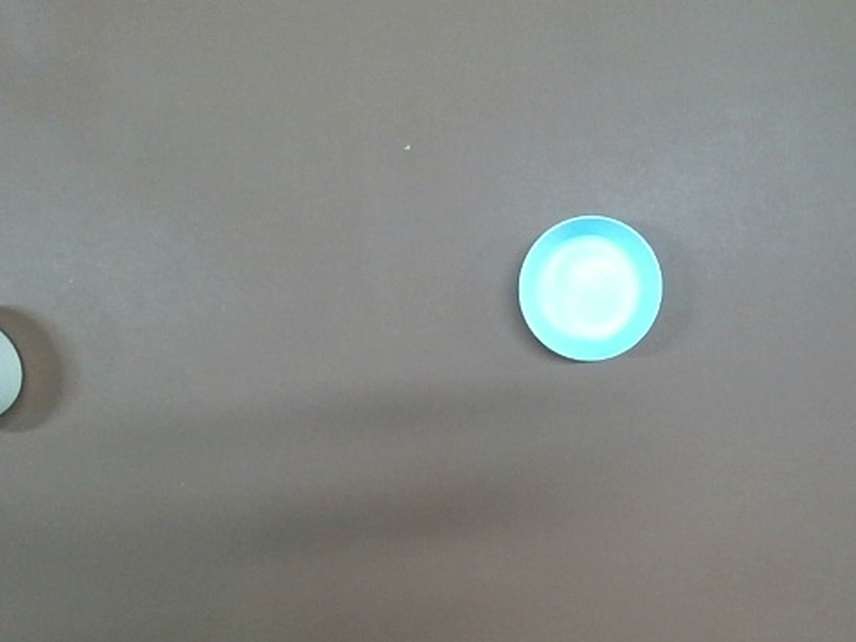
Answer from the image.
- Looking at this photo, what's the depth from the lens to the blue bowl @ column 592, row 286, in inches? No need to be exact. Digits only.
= 24
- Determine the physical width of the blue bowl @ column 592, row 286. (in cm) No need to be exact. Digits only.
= 12
